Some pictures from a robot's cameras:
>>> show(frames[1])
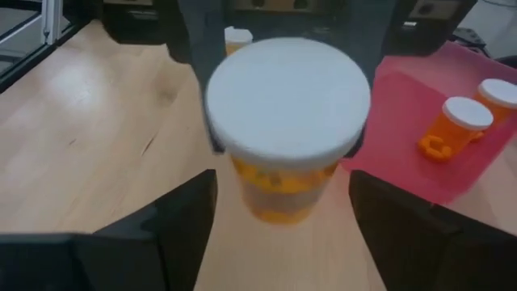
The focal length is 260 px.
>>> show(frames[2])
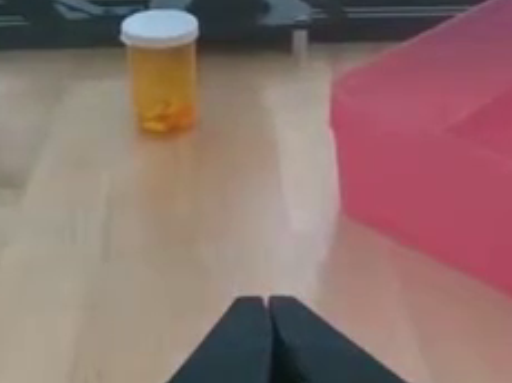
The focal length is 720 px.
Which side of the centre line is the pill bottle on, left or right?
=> left
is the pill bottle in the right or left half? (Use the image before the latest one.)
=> right
